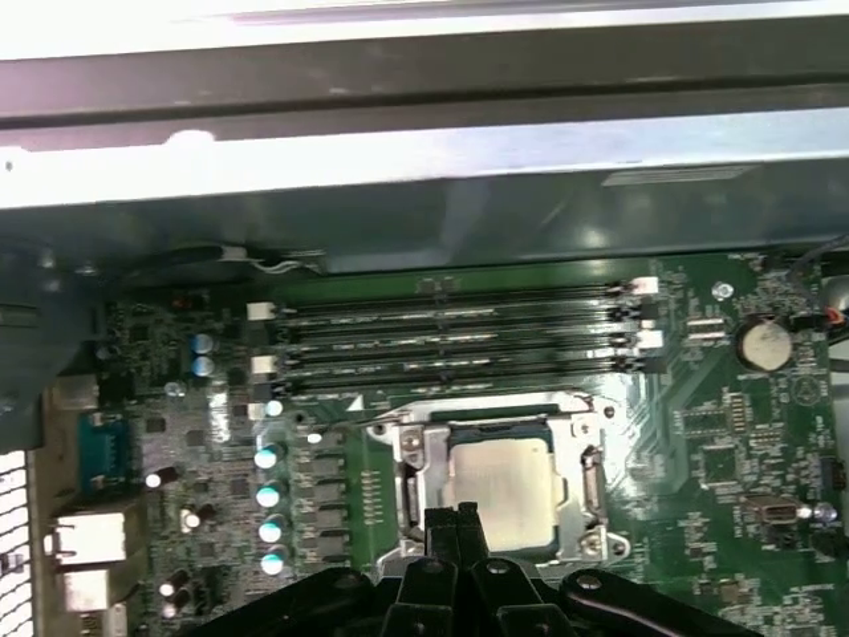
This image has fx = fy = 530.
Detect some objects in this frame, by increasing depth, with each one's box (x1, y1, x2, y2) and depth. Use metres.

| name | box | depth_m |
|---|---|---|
| blue silver capacitor | [260, 545, 285, 576] | 0.203 |
| blue silver capacitor | [259, 515, 285, 544] | 0.203 |
| blue silver capacitor | [255, 482, 283, 508] | 0.204 |
| blue silver capacitor | [253, 445, 281, 470] | 0.204 |
| blue silver capacitor | [191, 356, 215, 377] | 0.205 |
| blue silver capacitor | [190, 333, 215, 354] | 0.205 |
| silver CPU processor | [369, 391, 630, 576] | 0.207 |
| black RAM slot | [287, 333, 634, 369] | 0.213 |
| black RAM slot | [283, 309, 621, 340] | 0.214 |
| black RAM slot | [284, 353, 621, 384] | 0.214 |
| black RAM slot | [285, 358, 642, 397] | 0.215 |
| black RAM slot | [285, 342, 588, 380] | 0.215 |
| black RAM slot | [289, 315, 638, 350] | 0.215 |
| green computer motherboard | [96, 253, 849, 637] | 0.216 |

